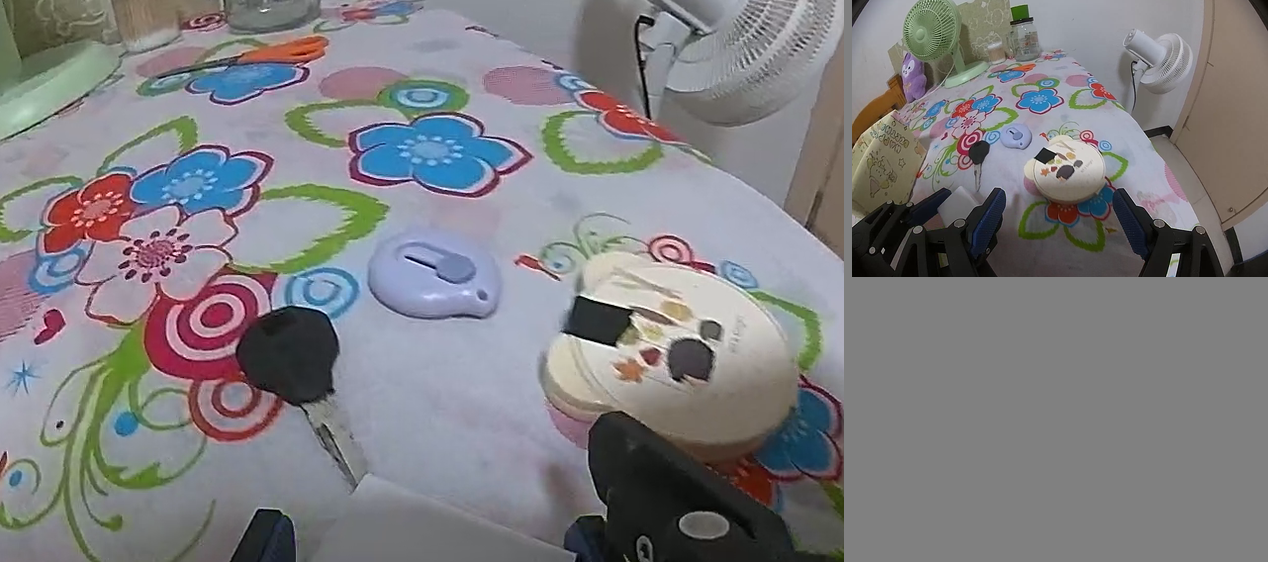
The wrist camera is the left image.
<question>What's the distance between the cotton-swab tub at pixel 141,3 and the lilac bear-shaped gadget at pixel 434,276, in millimetres? A rough figure will do. Tell me briefly.</question>
<answer>I'd say 428 mm.</answer>
<question>How wide must the gripper open to fit around the lilac bear-shaped gadget at pixel 434,276, in millimetres? A rough figure will do. Tell me briefly.</question>
<answer>I'd put it at 43 mm.</answer>
<question>For my depth test, please say which of the cotton-swab tub at pixel 141,3 and the lilac bear-shaped gadget at pixel 434,276 is the farther object. Tell me briefly.</question>
<answer>The cotton-swab tub lies farther out.</answer>
